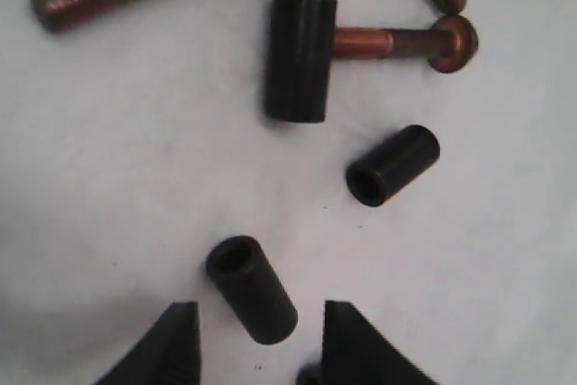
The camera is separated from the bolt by seventeen centimetres.
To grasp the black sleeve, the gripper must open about two centimetres.
